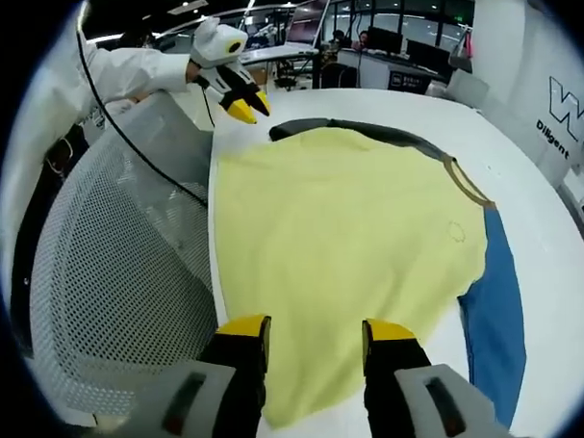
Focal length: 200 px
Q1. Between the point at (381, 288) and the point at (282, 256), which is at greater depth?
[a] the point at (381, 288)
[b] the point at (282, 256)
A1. [b]

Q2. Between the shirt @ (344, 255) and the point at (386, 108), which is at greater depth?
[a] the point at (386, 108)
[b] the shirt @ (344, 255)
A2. [a]

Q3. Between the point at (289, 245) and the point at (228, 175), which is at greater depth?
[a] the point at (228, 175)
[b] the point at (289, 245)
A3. [a]

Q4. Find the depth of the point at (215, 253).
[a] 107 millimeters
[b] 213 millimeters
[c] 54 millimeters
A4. [b]

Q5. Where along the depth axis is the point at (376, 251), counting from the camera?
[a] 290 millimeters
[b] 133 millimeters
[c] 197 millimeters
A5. [c]

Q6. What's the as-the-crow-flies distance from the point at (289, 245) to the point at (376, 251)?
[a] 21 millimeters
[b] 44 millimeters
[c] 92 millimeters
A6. [c]

